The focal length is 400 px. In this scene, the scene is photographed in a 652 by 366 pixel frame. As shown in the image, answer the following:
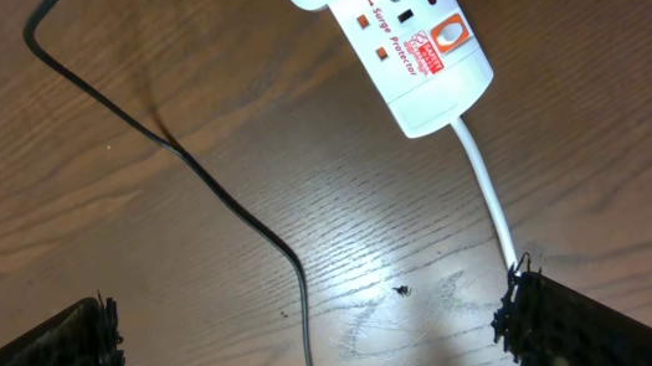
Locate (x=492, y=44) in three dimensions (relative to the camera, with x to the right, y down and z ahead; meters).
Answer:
(0.108, -0.091, 0.269)

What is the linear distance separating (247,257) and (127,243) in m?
0.107

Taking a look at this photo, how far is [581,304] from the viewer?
0.075 m

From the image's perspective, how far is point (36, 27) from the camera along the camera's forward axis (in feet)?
0.915

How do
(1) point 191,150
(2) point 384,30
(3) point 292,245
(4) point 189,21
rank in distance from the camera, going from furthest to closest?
1. (3) point 292,245
2. (1) point 191,150
3. (4) point 189,21
4. (2) point 384,30

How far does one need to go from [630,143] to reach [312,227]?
22.7 centimetres

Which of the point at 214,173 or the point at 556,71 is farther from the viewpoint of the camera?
the point at 214,173

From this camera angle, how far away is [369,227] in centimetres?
31.6

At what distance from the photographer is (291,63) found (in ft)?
0.914

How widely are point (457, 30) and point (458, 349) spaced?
254 mm

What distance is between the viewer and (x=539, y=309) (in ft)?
0.272

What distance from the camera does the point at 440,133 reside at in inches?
11.37

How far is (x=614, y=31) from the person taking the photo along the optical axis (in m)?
0.263

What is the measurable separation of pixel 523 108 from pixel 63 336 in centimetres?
28.7

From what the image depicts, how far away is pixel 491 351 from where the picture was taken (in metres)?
0.346

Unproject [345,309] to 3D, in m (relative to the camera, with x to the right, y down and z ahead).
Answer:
(0.016, 0.106, 0.342)
